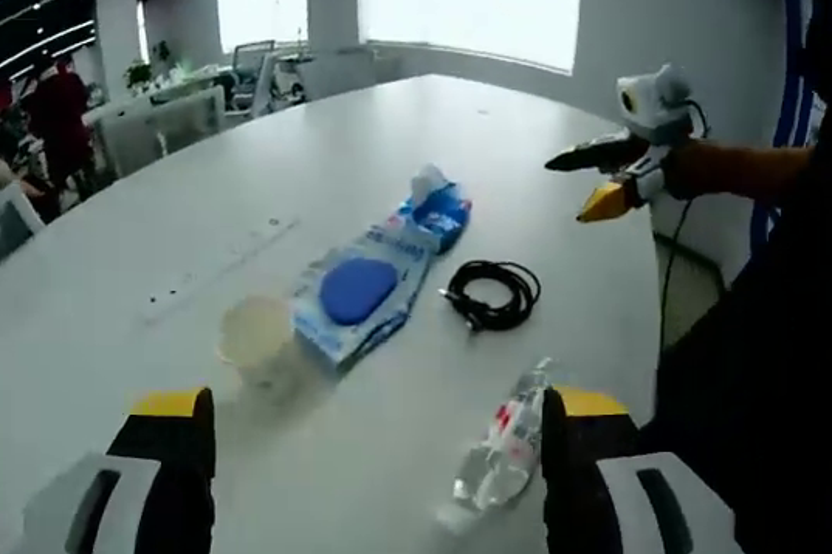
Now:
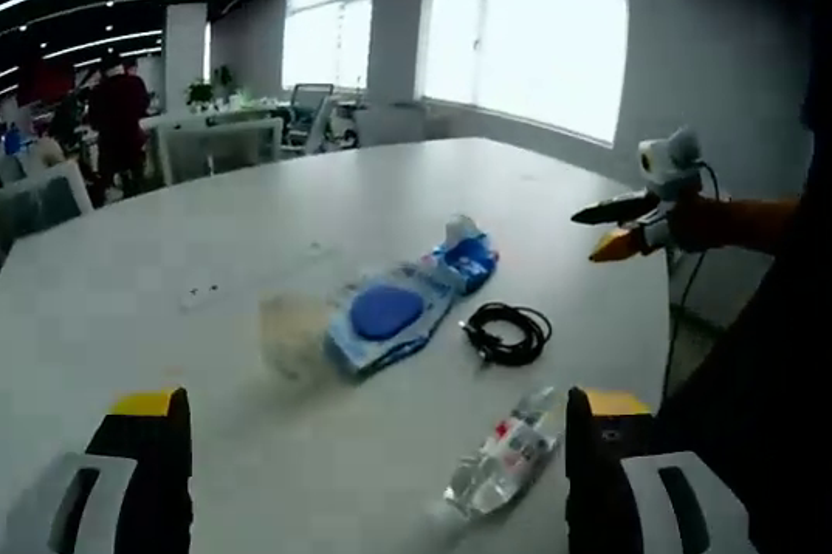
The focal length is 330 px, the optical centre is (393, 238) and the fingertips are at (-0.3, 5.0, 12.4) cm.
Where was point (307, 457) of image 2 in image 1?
[301, 470]
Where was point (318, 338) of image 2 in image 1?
[288, 334]
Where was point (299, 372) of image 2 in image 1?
[272, 379]
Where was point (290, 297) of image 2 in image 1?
[254, 290]
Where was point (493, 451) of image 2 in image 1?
[497, 443]
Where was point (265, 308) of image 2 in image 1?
[229, 308]
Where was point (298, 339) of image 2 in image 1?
[267, 340]
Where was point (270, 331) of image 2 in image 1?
[237, 335]
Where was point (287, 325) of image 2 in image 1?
[253, 325]
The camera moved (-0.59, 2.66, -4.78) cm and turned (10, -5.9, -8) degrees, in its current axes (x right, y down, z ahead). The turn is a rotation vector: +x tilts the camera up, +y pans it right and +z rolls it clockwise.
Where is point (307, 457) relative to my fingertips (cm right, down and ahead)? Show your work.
Match in image 1: (301, 470)
Lens distortion: too large to triangulate
Depth ≈ 24.5 cm
Right of the camera ≈ -7.8 cm
Down from the camera ≈ 19.9 cm
From the fingertips = (right, down, depth) - fingertips = (-7.8, 19.9, 24.5) - (-0.3, 5.0, 12.4) = (-7.5, 14.9, 12.1) cm
Between the fingers? no
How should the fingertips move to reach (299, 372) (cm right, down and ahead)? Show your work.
Match in image 1: (272, 379)
Lens distortion: large, but it has little effect on this depth
Without the rotation = (272, 379) rotated by (-10, 5.9, 8) degrees = (277, 429)
Parallax in y = 429 - 372 = 57 px
Pixels from centre = 429 - 238 = 191 px
Depth = (focal length · move down - pixels from centre · move ahead) / parallax = (330 · 2.66 - 191 · (-4.78)) / 57 = (877.8 - (-912.98)) / 57 = 1790.78 / 57 = 31.4 cm
Right of the camera ≈ -9.7 cm
Down from the camera ≈ 13.9 cm
From the fingertips = (right, down, depth) - fingertips = (-9.7, 13.9, 31.4) - (-0.3, 5.0, 12.4) = (-9.4, 8.9, 19.0) cm
Between the fingers? no
